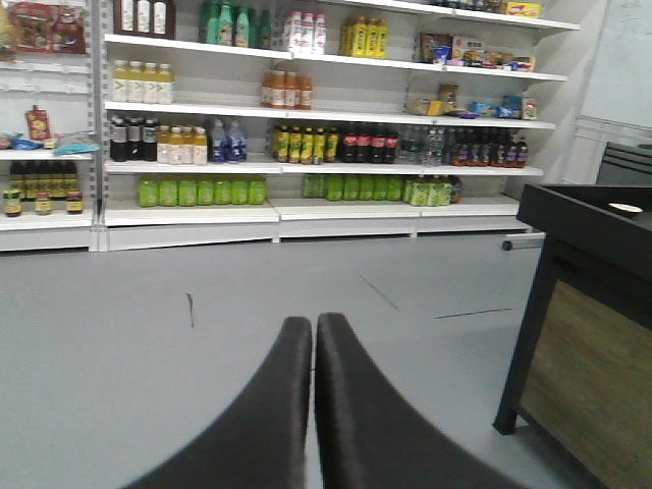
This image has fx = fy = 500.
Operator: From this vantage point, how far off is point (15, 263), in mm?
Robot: roughly 2201 millimeters
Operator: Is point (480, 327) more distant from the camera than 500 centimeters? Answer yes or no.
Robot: no
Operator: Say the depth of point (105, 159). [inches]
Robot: roughly 100.6 inches
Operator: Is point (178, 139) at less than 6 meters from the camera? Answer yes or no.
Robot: yes
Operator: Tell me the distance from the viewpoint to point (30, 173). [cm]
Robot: roughly 244.4 centimeters
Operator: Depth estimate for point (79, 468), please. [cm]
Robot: roughly 120.8 centimeters
